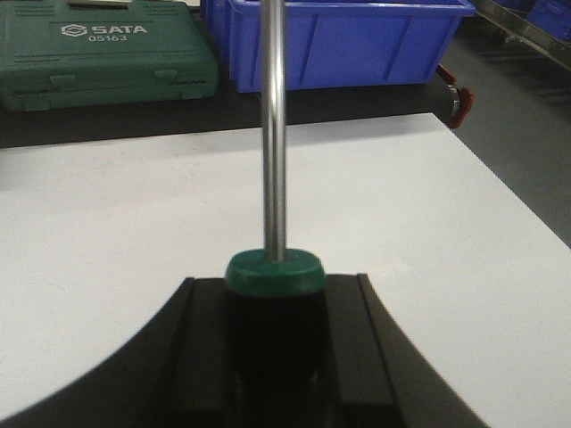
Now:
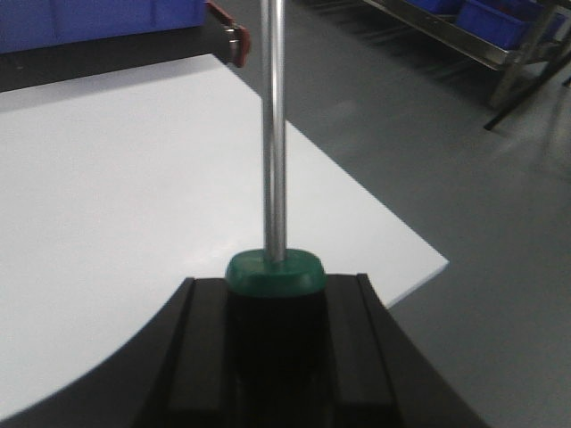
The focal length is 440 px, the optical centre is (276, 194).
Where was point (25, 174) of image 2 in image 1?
hidden
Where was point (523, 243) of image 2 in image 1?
out of view
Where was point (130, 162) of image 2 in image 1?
[364, 221]
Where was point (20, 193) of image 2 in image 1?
hidden
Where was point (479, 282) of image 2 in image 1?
out of view
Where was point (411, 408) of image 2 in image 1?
on the gripper
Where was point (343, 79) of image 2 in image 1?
[512, 137]
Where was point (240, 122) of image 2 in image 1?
[469, 194]
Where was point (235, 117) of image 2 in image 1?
[463, 187]
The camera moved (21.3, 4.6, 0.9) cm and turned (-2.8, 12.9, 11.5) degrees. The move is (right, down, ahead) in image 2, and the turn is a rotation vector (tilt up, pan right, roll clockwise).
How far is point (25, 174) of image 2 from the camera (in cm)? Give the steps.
Same point in image 1: hidden, so can't triangulate
Depth by eye ~ 64.3 cm
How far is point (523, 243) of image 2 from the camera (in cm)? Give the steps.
Same point in image 1: out of view, so can't triangulate
Depth by eye ~ 174.2 cm
